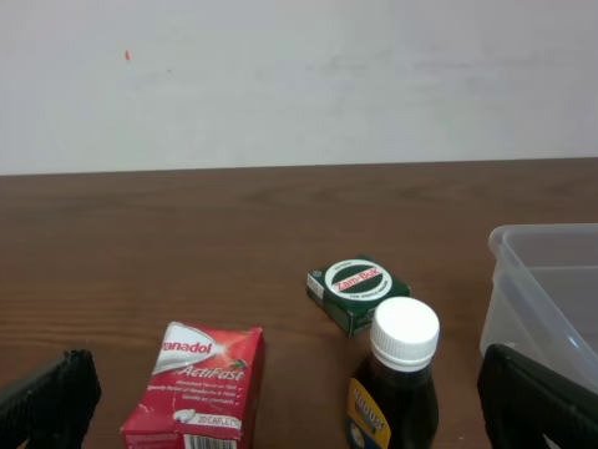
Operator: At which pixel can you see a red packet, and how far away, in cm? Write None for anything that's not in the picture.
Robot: column 198, row 387, 24.2 cm
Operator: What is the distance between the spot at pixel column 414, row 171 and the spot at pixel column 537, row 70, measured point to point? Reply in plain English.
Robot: Just about 20.6 cm.
